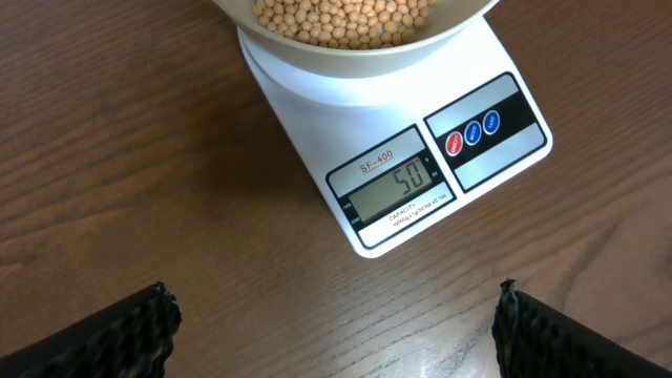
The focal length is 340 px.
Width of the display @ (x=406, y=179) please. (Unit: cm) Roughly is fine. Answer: 2 centimetres
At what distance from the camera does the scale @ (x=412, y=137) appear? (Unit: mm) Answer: 215 millimetres
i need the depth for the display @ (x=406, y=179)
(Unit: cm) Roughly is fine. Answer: 22 centimetres
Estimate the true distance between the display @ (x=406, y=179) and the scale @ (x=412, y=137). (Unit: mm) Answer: 27 millimetres
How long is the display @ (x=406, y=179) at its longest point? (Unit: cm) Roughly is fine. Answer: 5 centimetres
